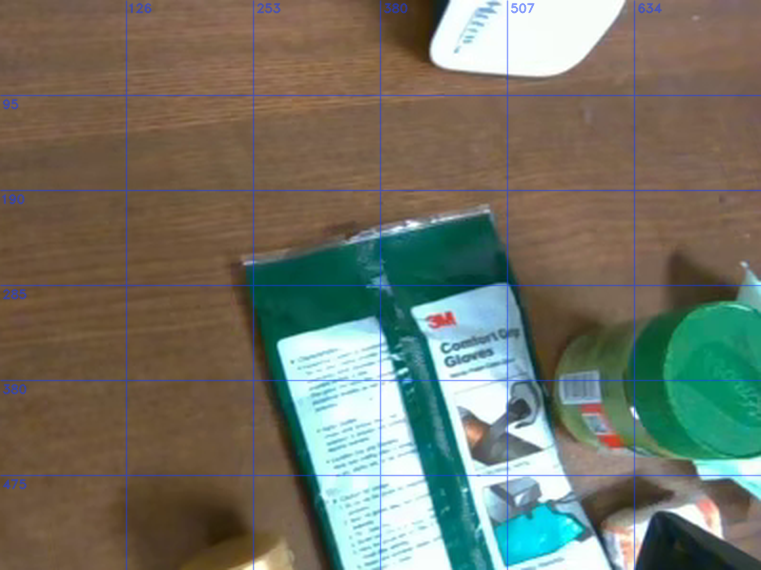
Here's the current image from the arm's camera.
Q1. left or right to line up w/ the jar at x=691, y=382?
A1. right

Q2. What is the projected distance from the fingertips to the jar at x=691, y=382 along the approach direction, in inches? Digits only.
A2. 5.8

